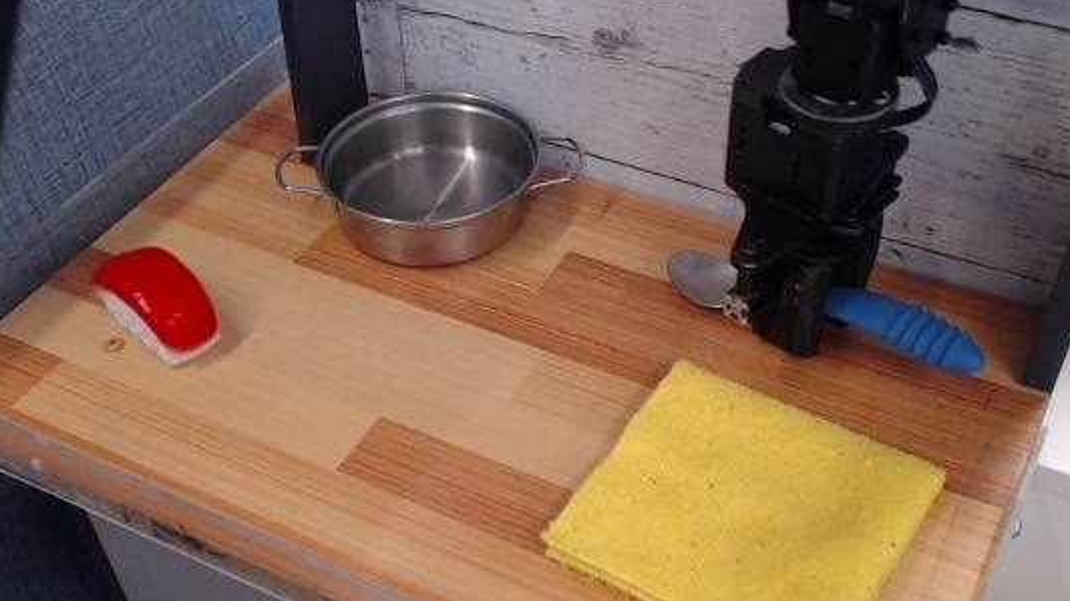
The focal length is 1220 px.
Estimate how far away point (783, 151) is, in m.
0.433
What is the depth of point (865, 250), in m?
0.468
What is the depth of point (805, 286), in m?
0.444
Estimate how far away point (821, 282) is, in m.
0.451
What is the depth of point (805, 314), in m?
0.454
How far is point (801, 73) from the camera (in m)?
0.411
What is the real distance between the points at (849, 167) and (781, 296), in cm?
5.4
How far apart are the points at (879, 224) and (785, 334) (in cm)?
5.5
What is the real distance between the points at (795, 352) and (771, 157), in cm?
7.9
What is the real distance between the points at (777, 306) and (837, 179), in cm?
6.4
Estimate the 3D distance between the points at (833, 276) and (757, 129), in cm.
8.1
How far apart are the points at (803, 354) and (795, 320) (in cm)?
2.4
